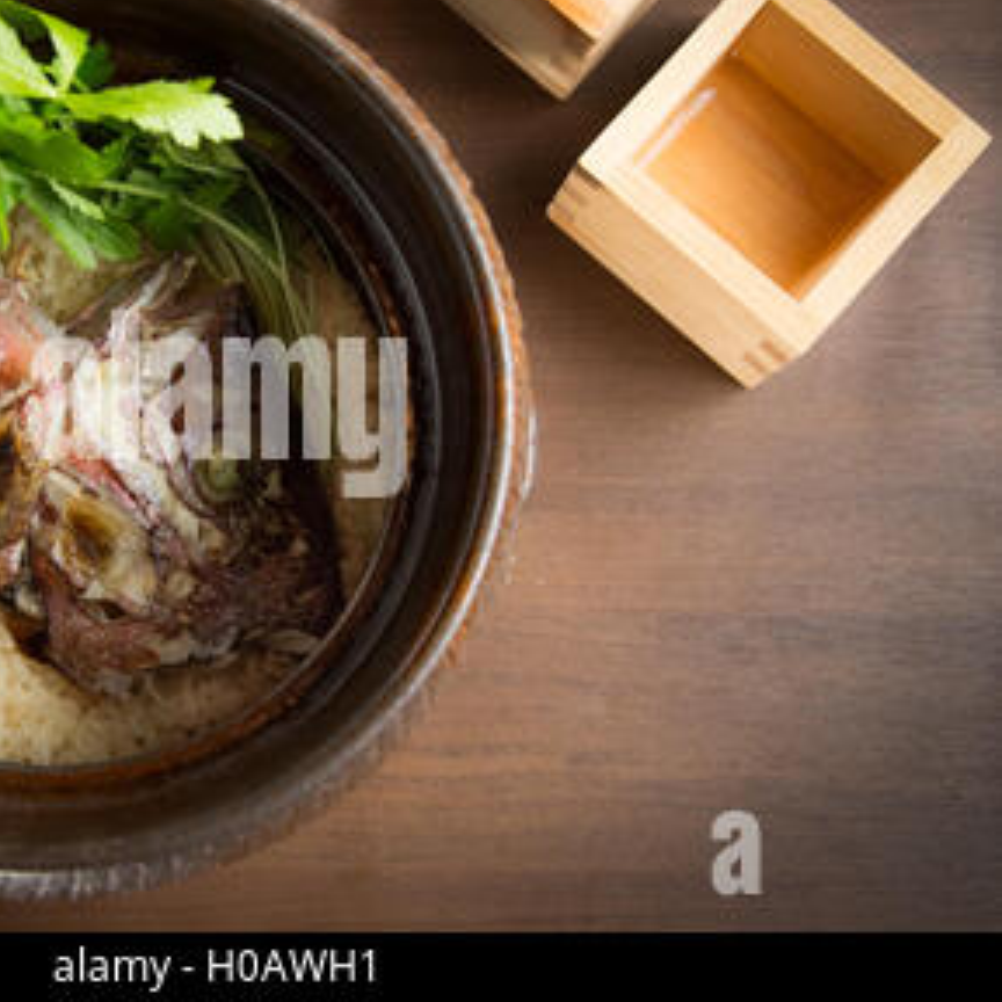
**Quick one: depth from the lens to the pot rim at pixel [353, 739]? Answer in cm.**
49.0

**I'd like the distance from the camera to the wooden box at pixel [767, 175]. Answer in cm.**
58.9

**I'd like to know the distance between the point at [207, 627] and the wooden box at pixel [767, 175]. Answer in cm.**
19.9

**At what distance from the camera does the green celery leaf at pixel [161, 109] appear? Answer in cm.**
51.8

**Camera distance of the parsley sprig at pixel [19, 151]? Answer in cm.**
53.1

